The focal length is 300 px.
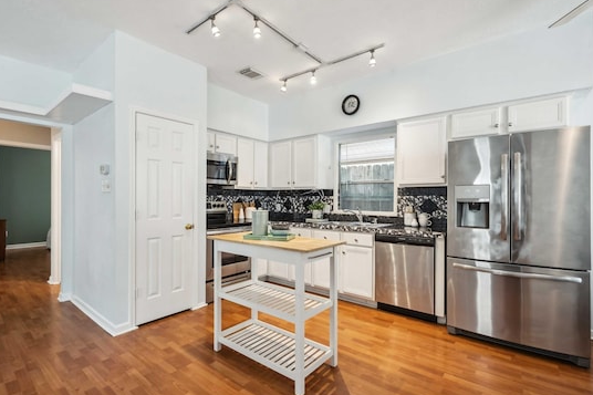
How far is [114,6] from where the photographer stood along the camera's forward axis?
7.91 feet

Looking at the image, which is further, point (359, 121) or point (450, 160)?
point (359, 121)

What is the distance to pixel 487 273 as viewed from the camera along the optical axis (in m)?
2.70

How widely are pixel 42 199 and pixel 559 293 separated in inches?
384

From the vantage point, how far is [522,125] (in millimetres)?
2888

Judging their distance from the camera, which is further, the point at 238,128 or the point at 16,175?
the point at 16,175

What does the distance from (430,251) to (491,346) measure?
0.94 meters

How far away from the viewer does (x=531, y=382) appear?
2.15 metres

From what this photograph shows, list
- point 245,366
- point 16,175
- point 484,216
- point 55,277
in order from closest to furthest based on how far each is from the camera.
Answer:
point 245,366 < point 484,216 < point 55,277 < point 16,175

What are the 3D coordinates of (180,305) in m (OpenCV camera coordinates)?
(-1.30, 1.22, 3.27)

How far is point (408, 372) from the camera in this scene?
2.22 metres

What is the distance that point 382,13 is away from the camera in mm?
2565

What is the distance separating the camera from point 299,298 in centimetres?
200

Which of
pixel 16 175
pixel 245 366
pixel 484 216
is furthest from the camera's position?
pixel 16 175

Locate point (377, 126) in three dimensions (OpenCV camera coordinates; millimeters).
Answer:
(1076, -936, 3985)

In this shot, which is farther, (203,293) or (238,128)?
(238,128)

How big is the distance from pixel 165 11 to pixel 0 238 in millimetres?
5763

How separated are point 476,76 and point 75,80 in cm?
456

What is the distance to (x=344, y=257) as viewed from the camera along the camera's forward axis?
368 centimetres

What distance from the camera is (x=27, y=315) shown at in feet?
10.3

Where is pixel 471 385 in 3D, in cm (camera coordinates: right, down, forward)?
(122, 131, 208)

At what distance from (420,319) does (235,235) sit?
2206 millimetres

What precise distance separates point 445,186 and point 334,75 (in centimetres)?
193
